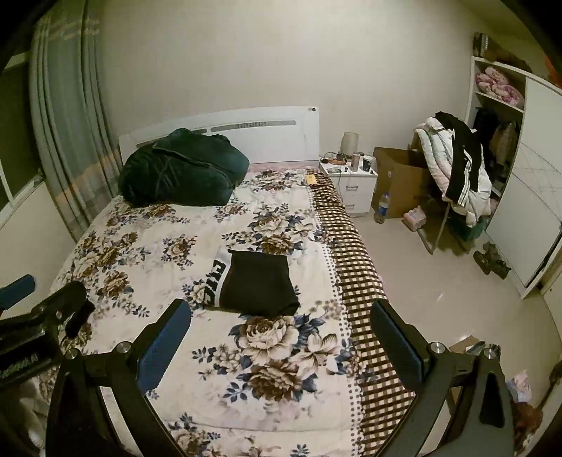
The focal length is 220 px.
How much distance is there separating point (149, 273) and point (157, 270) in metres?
0.044

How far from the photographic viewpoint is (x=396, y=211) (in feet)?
5.366

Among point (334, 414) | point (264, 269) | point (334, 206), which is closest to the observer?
point (334, 414)

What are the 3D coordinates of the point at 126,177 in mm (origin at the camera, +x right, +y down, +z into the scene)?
(-986, -388, 1108)

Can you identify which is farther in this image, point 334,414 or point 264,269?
point 264,269

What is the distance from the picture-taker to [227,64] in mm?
1149

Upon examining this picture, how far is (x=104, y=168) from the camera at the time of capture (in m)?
1.249

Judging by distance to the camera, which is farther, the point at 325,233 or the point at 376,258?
the point at 376,258

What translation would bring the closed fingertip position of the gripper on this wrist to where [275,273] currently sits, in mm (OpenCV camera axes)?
(-15, 89, 626)

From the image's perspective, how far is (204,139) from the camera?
1284mm

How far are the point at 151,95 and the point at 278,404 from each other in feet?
6.368

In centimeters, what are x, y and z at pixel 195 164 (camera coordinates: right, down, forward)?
(-49.4, -42.8, 115.6)

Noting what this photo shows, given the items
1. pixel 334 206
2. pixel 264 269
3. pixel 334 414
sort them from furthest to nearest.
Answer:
pixel 334 206
pixel 264 269
pixel 334 414

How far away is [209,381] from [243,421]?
150mm

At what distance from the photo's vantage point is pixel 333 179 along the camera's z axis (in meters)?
1.500

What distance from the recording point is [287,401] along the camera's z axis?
0.439m

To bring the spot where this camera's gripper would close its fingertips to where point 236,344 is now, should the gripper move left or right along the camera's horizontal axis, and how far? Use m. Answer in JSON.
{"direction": "left", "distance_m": 0.127}

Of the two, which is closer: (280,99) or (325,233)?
(325,233)

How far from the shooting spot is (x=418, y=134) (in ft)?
4.216

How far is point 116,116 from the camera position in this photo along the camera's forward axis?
3.886 feet

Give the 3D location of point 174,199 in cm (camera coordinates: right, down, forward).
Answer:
(-62.4, -22.6, 117.2)

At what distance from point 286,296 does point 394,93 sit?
1810 mm

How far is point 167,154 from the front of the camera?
3.682 feet

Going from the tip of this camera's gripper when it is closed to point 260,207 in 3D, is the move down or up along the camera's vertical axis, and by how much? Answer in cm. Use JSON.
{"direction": "up", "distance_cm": 19.7}

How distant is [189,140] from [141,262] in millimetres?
837

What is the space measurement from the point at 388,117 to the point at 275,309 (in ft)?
5.805

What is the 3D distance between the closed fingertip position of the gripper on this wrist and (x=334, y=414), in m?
0.511
